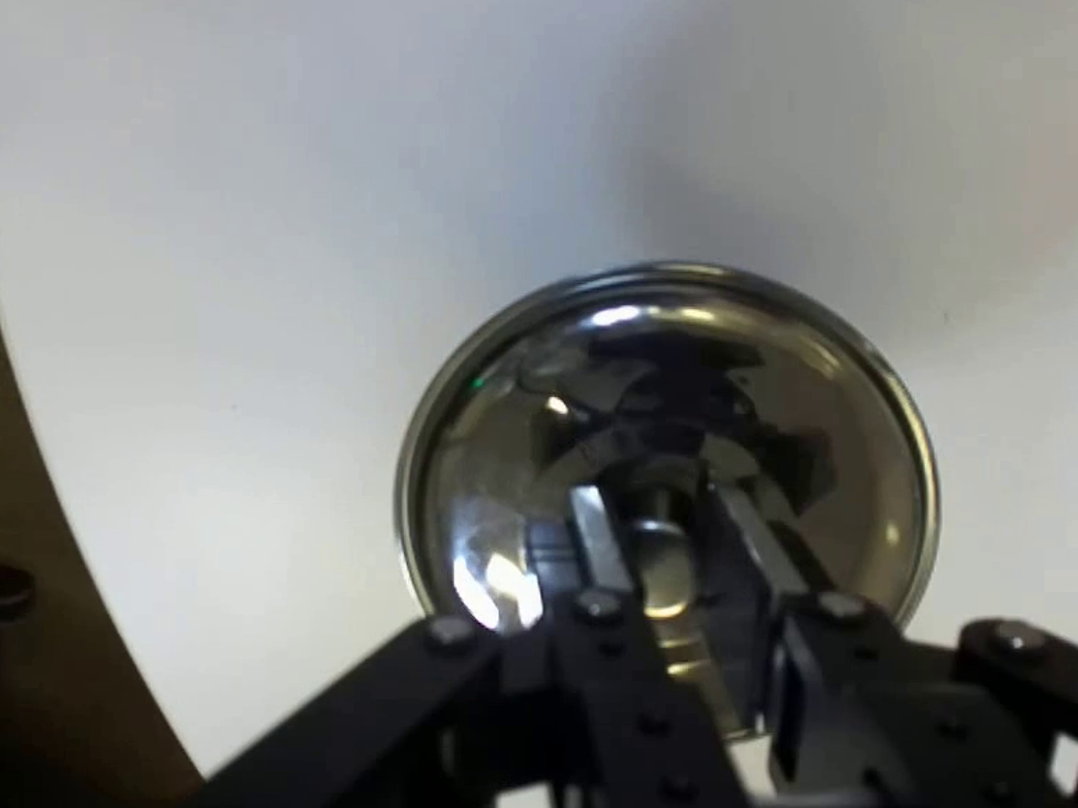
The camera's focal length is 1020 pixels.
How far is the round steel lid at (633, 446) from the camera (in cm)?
18.3
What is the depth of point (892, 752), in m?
0.10
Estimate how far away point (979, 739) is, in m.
0.10
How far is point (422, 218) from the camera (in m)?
0.24
